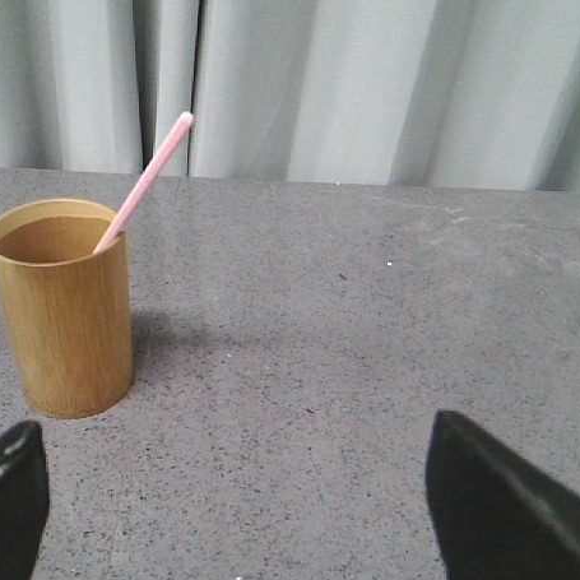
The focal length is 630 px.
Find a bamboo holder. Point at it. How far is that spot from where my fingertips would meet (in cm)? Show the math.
Where the fingertips would meet: at (251, 463), depth ≈ 11.7 cm
Bamboo holder: at (63, 293), depth ≈ 36.2 cm
Forward = object depth - fingertip depth = 36.2 - 11.7 = 24.5 cm
Right of the fingertips ≈ -10.2 cm
Down from the fingertips ≈ -3.0 cm
Distance = √(forward² + right² + down²) = √(24.5² + (-10.2)² + (-3.0)²) = 26.7 cm
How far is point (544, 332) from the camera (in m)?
0.530
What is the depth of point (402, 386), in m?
0.469
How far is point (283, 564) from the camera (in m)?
0.352
